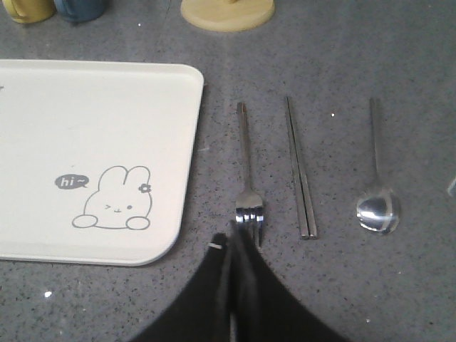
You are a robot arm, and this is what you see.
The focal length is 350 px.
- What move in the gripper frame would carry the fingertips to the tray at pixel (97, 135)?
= left by 0.143 m, down by 0.034 m, forward by 0.265 m
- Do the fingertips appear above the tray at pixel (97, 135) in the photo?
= no
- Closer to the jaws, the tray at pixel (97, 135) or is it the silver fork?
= silver fork
